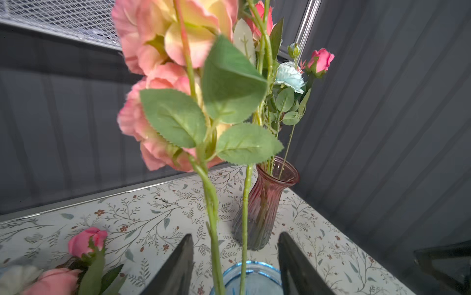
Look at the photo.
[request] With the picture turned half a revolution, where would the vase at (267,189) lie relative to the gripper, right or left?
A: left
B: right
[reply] A
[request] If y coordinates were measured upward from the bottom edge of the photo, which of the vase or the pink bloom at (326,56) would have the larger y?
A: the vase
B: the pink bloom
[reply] B
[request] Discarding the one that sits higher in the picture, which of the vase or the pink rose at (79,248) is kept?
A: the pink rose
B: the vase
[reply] A
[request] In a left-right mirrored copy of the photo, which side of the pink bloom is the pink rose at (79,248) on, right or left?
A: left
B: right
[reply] B
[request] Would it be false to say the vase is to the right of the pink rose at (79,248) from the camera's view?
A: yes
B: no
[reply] B
